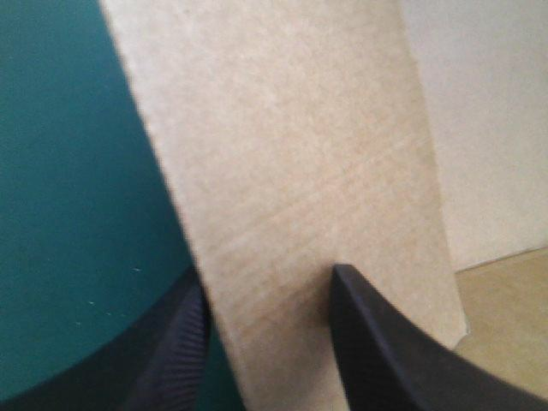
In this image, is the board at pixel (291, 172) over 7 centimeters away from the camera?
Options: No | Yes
Yes
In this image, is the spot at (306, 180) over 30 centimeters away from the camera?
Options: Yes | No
No
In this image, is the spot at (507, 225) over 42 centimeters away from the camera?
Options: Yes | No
No
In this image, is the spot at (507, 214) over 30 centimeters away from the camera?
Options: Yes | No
No
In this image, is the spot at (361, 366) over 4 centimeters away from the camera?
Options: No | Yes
Yes
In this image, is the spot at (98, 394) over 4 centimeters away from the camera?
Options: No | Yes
Yes
